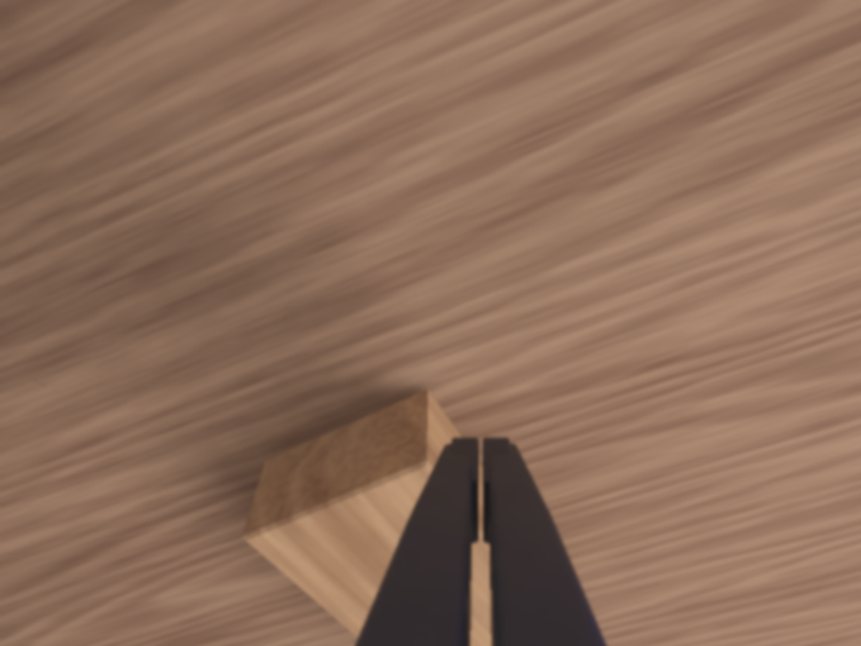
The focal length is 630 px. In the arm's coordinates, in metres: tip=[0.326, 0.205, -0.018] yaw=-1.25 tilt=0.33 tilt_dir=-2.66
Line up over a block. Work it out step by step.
Block: at (360, 512)
Going straight down, the gripper lands at: (472, 361)
Error right in the image ≈ -0.033 m
Error up in the image ≈ -0.027 m
Image right, in the arm's axes = (cos(yaw), sin(yaw)) = (cos(-1.25), sin(-1.25)) = (0.315, -0.949)
Image up, in the arm's axes = (-sin(yaw), cos(yaw)) = (0.949, 0.315)
Move = error right × image right + error up × image up = -0.033 × (0.315, -0.949) + (-0.027) × (0.949, 0.315) = (-0.036, 0.023) m
Target = tip + move = (0.326, 0.205) + (-0.036, 0.023) = (0.290, 0.228) m
Distance to move = √((-0.036)² + 0.023²) = 0.043 m
Lined up before the move (within 0.02 m)? 0.043 ≥ 0.02, so no
